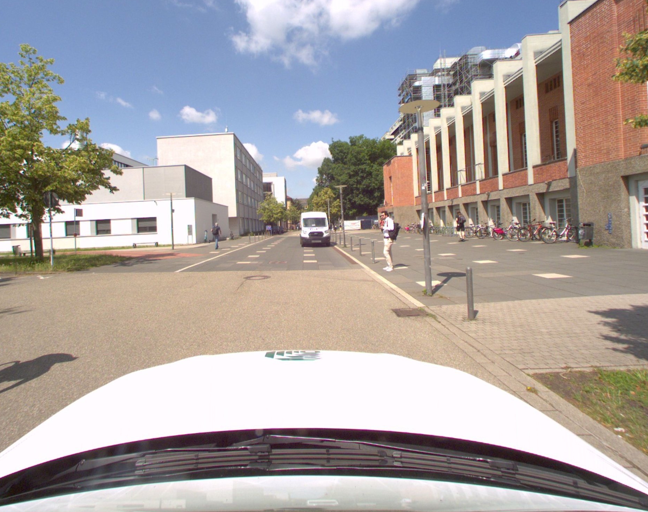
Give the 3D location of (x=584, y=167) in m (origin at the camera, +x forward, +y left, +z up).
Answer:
(14.21, -10.09, 3.52)

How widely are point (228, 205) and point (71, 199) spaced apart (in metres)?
37.4

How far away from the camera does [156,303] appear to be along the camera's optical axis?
6612 millimetres

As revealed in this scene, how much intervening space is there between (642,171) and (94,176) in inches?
806

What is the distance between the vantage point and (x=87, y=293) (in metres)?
7.61

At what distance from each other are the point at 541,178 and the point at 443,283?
15.2 metres

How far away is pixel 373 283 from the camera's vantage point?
28.4 ft

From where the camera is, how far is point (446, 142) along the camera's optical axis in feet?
103

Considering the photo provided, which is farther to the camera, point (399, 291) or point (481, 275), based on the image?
point (481, 275)

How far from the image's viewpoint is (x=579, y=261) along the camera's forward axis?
10256mm

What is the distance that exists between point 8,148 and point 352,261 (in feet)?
44.5

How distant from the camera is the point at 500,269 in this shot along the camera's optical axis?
31.8 ft

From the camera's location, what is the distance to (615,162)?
508 inches

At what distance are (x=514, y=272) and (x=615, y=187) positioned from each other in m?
7.28

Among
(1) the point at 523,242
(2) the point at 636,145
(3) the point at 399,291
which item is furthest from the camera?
(1) the point at 523,242

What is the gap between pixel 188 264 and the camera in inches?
513

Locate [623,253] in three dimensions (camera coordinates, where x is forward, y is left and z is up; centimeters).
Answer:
(1142, -899, 14)

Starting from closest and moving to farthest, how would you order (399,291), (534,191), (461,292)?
(461,292) → (399,291) → (534,191)

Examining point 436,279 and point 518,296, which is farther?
point 436,279

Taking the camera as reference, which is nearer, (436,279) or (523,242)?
(436,279)

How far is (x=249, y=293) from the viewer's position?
24.7ft

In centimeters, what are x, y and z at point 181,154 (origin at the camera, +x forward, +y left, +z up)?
(4900, 2213, 1544)

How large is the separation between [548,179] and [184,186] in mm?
29994
